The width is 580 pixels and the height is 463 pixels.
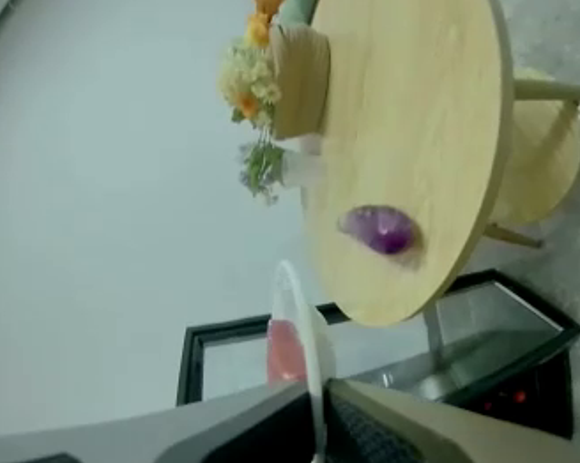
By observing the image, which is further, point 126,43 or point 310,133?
point 126,43

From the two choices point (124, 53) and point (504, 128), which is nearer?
point (504, 128)

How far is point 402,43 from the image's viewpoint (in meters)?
0.231

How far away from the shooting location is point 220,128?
118.6 centimetres

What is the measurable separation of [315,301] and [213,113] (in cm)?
95.9

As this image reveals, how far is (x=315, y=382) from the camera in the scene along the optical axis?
0.311 ft

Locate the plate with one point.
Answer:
(303, 313)

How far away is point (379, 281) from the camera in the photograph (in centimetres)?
31.8

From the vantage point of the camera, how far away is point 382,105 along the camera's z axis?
0.926ft

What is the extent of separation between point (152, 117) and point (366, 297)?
1248mm

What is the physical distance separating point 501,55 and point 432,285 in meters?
0.191

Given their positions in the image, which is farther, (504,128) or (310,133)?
(310,133)

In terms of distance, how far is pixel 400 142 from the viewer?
255mm

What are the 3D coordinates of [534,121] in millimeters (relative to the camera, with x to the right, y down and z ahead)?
(507, -251, 412)

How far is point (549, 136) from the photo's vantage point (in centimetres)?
38.6

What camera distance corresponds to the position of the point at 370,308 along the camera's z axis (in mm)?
347

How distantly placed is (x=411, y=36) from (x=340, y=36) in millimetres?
211

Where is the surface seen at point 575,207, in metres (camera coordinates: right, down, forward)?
(0.801, -0.089, 0.511)
